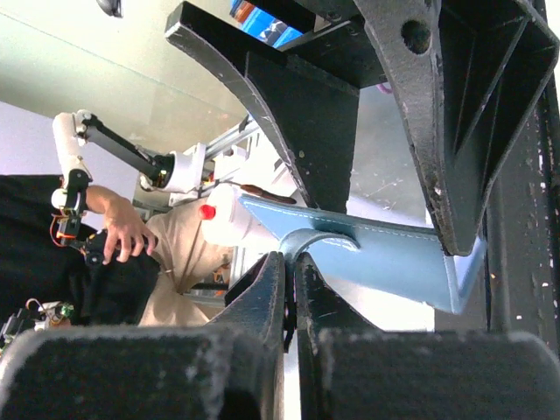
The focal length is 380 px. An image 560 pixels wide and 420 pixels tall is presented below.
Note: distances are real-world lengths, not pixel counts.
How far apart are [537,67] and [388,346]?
139 millimetres

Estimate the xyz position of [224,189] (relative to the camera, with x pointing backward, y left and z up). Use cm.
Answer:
(-54.4, 7.9, 2.9)

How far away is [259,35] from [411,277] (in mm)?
692

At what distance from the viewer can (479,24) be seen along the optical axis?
118 millimetres

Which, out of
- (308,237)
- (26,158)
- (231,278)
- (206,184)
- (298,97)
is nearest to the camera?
(308,237)

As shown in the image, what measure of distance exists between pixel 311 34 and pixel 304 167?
0.058 meters

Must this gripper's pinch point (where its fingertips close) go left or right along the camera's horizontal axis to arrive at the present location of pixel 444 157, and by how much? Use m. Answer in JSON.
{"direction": "right", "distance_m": 0.047}

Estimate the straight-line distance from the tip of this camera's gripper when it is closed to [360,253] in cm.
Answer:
3.5

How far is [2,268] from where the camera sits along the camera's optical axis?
0.833m

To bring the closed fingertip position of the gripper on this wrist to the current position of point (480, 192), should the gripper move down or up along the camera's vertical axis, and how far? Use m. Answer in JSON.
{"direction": "up", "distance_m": 0.024}

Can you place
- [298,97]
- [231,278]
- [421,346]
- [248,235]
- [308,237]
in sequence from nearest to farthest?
[421,346]
[308,237]
[298,97]
[248,235]
[231,278]

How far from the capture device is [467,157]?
0.125 m

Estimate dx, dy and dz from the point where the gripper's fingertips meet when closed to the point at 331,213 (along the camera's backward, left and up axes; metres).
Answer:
(-0.014, -0.017, 0.016)

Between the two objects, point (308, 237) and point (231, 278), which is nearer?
point (308, 237)

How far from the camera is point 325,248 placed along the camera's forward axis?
0.174 m

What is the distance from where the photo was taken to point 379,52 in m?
0.107

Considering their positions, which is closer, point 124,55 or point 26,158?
point 124,55

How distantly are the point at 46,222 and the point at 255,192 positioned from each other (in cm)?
62.4

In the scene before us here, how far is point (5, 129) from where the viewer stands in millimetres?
1705

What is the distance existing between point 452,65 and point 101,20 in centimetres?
147.5

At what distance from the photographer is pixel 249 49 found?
16.1cm

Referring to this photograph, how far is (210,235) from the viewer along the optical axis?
55.2 centimetres

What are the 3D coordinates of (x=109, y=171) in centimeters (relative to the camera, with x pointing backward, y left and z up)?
(-169.4, 75.3, 16.9)

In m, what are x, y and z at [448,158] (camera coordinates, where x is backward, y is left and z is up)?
(-0.118, -0.054, 0.016)

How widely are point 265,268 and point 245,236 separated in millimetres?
418

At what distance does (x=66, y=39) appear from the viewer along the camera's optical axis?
1.377 m

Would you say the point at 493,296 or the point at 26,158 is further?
the point at 26,158
